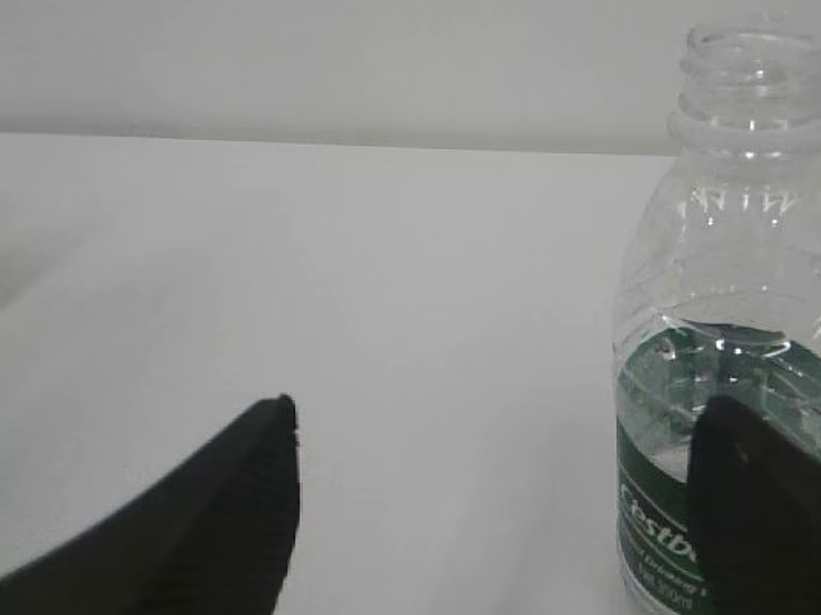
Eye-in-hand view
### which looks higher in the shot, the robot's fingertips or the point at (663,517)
The robot's fingertips

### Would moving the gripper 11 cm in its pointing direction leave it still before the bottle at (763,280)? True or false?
True

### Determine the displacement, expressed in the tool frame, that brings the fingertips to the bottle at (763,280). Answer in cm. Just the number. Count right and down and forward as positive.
13.4, 8.1, 21.9

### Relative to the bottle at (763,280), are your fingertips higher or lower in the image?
Lower

